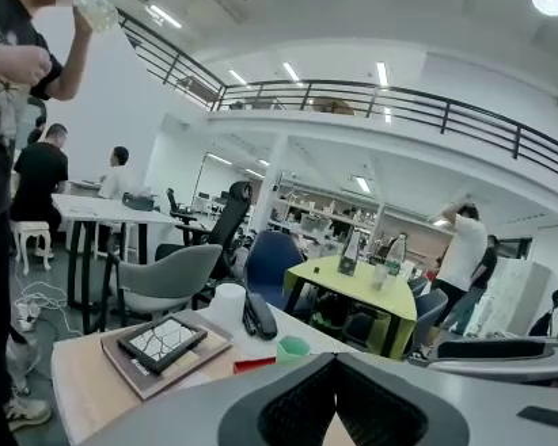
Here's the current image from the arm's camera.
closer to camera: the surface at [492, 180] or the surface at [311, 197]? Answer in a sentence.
Depth-wise, of the surface at [492, 180] and the surface at [311, 197], the nearer is the surface at [492, 180].
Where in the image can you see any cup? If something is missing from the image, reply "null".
[293, 349]
